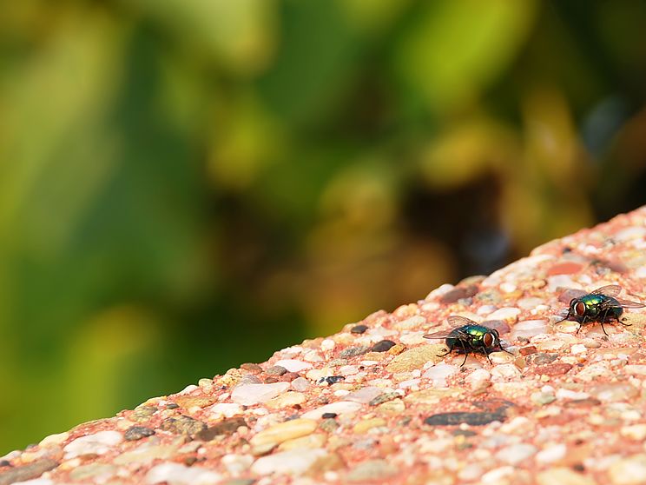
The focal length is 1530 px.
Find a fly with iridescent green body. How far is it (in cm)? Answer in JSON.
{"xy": [596, 306], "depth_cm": 20.0}
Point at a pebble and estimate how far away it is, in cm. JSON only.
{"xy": [464, 418], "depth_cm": 17.6}
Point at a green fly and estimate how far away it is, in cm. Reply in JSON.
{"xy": [468, 337], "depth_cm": 19.5}
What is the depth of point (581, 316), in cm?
20.2
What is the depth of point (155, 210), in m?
0.270
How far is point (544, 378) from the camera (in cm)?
18.5
